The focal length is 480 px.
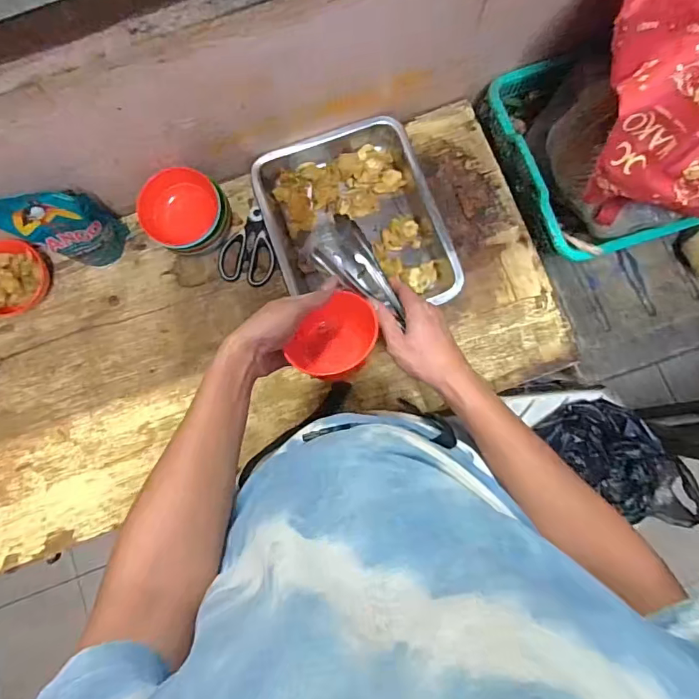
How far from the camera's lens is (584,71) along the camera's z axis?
66.9 cm

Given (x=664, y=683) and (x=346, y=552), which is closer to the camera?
(x=664, y=683)

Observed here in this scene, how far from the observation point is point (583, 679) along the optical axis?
0.22 metres

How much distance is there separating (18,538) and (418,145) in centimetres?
82.7

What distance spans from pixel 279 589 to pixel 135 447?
1.660ft

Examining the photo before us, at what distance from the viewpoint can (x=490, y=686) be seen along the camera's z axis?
0.22 m

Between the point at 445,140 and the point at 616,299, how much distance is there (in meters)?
0.38

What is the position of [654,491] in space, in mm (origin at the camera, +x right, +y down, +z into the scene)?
(557, 251, 972)

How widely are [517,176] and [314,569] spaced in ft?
2.25

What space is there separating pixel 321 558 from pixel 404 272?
490 mm

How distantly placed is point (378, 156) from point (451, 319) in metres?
0.27

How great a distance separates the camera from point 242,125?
0.60 m

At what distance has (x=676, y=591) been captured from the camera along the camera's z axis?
410 millimetres

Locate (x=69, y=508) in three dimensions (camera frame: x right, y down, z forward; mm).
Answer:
(-401, 221, 686)

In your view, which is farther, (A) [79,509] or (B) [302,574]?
(A) [79,509]

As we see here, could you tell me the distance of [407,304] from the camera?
1.838ft

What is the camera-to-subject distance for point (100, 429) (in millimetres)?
693

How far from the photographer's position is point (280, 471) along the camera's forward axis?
1.412ft

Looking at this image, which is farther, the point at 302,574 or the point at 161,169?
the point at 161,169

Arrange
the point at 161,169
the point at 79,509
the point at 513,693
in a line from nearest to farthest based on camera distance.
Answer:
the point at 513,693 → the point at 161,169 → the point at 79,509

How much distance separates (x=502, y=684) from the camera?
21.7 centimetres

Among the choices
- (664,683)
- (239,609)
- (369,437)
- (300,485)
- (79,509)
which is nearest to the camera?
(664,683)

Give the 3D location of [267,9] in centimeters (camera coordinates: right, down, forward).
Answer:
(-7.8, -32.4, 41.2)
